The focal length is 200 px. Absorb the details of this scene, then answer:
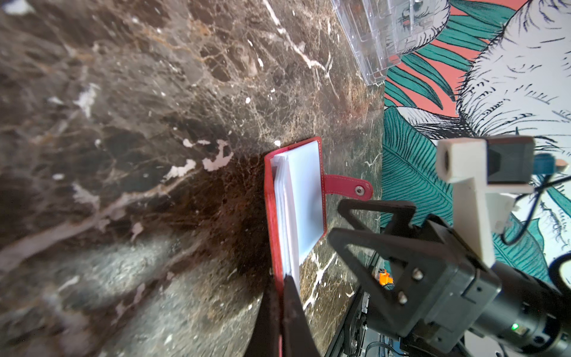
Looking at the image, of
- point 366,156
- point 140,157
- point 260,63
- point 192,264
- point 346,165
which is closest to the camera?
point 140,157

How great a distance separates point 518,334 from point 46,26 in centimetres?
29.8

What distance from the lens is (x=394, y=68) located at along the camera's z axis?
0.591m

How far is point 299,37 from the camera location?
0.177 m

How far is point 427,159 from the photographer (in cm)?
56.6

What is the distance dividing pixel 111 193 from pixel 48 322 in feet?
0.131

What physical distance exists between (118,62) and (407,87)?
0.689 m

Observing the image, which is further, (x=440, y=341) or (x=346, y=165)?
(x=346, y=165)

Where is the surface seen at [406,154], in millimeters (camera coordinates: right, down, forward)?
(378, -50, 595)

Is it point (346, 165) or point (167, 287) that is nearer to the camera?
point (167, 287)

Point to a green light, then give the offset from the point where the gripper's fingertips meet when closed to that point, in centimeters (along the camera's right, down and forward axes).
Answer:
(514,326), offset (17.3, 5.4, 5.2)

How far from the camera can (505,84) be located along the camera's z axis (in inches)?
18.39

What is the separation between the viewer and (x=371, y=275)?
160mm

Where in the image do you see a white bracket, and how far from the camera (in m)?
(466, 191), 0.151 m

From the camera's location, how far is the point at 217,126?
111 mm

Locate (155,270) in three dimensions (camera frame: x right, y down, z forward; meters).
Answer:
(-0.055, 0.041, 0.088)

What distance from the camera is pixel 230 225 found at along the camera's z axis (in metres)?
0.121

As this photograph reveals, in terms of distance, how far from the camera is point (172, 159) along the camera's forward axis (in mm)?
92

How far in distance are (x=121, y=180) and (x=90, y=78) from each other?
0.112ft
